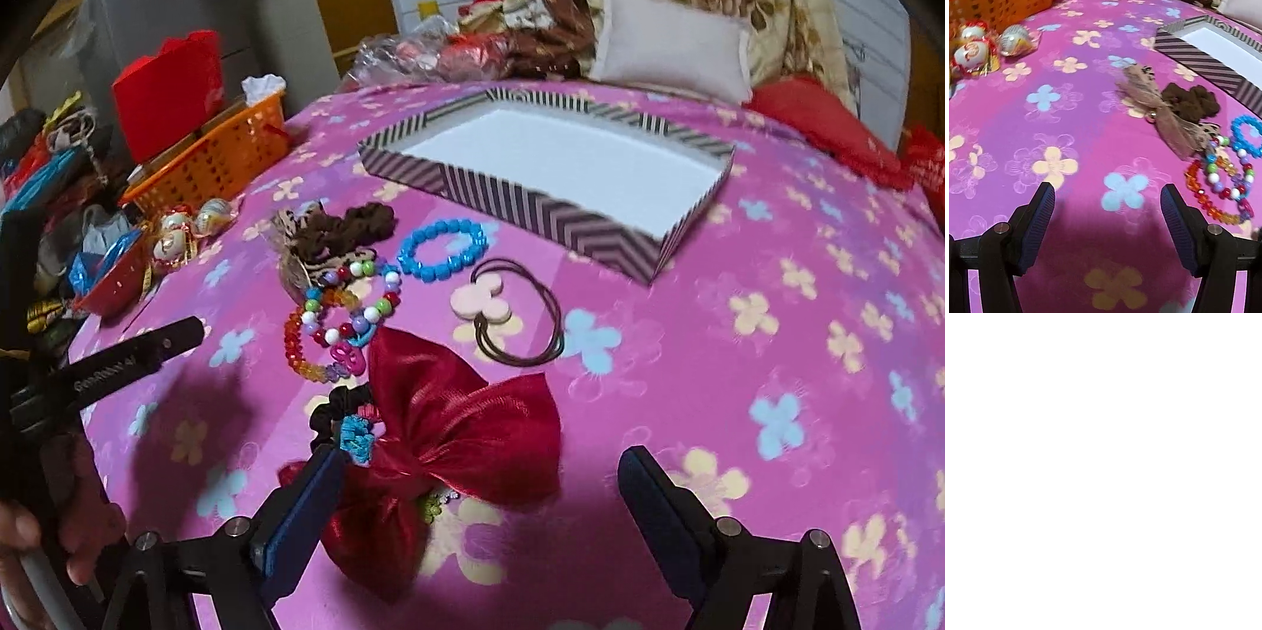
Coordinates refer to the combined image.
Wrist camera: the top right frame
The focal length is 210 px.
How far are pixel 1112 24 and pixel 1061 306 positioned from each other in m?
0.432

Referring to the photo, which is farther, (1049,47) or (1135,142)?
(1049,47)

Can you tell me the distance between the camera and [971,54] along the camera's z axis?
21.5 cm

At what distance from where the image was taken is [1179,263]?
0.456 ft

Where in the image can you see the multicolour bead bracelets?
[1219, 184]

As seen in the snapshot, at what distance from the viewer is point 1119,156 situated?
7.41 inches

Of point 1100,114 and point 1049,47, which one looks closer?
point 1100,114

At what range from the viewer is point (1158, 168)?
0.185m

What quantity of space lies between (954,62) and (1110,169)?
24.9 cm

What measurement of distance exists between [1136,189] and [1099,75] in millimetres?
154

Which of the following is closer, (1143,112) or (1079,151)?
(1079,151)

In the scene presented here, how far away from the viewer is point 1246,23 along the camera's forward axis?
2.006 feet

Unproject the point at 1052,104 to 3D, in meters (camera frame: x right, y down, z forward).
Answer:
(-0.057, -0.055, 0.217)

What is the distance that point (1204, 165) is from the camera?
184 millimetres

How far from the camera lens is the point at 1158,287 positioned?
0.423 feet

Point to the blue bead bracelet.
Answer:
(1250,136)

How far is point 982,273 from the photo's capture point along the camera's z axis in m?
0.053

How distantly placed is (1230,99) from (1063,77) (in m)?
0.227

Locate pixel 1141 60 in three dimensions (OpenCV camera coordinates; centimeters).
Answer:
(5.3, -13.7, 28.0)

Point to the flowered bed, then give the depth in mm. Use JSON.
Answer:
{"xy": [1006, 125], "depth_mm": 198}

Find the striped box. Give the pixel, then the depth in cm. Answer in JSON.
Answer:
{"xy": [1230, 74], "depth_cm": 23.2}
